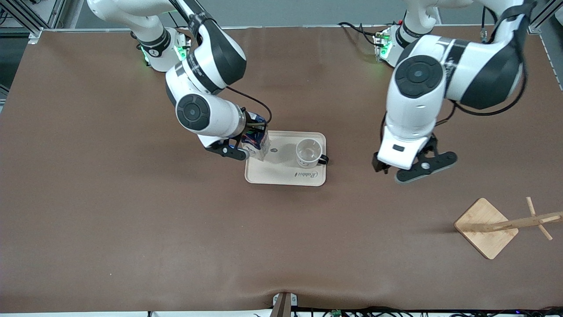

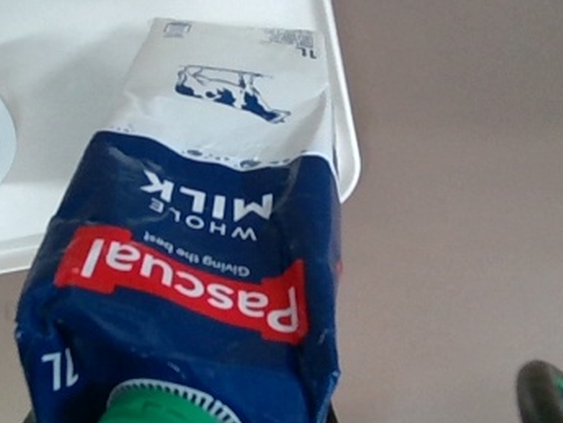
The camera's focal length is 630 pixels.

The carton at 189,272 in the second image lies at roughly 5.1 inches from the camera.
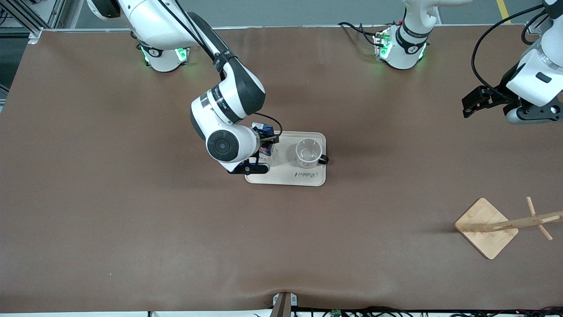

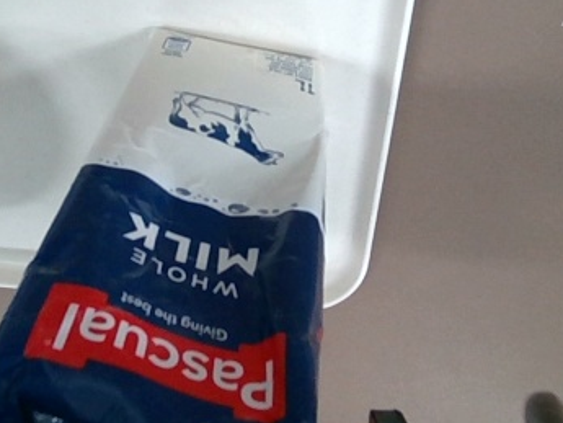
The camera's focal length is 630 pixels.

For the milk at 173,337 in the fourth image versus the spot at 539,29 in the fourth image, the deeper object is the spot at 539,29 in the fourth image.
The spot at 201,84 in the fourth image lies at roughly 8.7 inches from the camera.
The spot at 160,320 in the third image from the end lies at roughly 4.6 inches from the camera.
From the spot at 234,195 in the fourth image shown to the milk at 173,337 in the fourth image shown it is 2.1 inches.
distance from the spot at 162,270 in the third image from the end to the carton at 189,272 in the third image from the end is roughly 0.2 inches
